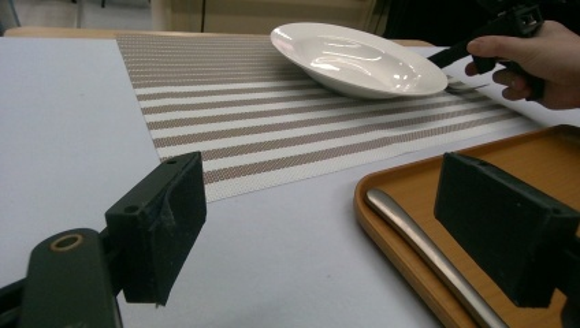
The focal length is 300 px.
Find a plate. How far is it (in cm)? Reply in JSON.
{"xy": [357, 63], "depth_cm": 40.7}
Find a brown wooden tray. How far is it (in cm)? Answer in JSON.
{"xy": [536, 156], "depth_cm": 30.2}
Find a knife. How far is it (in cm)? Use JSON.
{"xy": [383, 204], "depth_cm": 19.1}
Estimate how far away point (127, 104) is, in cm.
24.2
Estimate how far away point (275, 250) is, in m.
0.16
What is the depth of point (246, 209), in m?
0.18
